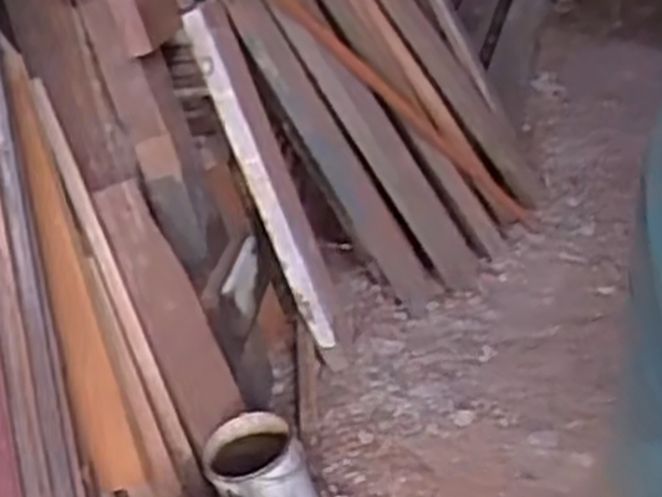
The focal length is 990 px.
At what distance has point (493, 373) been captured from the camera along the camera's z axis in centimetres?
224.0

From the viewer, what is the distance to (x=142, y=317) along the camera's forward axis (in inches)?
76.41

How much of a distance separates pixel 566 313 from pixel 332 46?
0.853 meters

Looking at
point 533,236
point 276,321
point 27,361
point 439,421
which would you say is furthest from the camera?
point 533,236

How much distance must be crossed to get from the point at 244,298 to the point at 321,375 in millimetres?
327

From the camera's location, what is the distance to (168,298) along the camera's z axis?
1.988m

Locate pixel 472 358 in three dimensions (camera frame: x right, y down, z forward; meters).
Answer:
(0.328, 0.255, 2.290)

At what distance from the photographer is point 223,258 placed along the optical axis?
2.064 meters

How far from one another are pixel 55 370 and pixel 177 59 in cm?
72.8

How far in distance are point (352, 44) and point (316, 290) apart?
2.058 feet

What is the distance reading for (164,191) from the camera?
197.4cm

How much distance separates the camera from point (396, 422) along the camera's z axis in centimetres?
212.4

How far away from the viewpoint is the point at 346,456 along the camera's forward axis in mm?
2037

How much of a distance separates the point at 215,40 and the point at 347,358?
0.796 m

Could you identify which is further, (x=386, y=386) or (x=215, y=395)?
(x=386, y=386)

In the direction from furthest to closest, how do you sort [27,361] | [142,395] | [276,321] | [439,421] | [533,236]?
1. [533,236]
2. [276,321]
3. [439,421]
4. [142,395]
5. [27,361]

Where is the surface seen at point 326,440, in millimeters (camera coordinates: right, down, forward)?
(-9, 406, 2076)

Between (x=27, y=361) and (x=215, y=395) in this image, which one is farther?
(x=215, y=395)

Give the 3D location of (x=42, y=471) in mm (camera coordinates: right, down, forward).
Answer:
(-530, 410, 1794)

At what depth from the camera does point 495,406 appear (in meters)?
2.139

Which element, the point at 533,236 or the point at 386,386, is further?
the point at 533,236

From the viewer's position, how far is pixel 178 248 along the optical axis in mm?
1994

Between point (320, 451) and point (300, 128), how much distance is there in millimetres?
801
